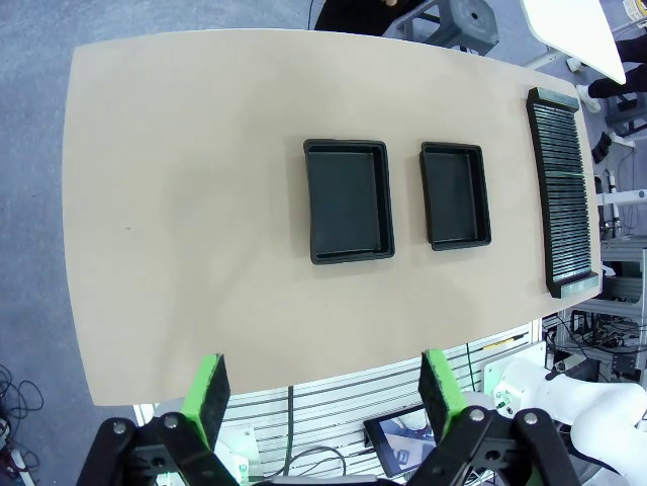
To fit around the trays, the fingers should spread 13.2 cm.
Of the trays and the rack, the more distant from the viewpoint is the rack.
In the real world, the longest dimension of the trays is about 19.1 cm.
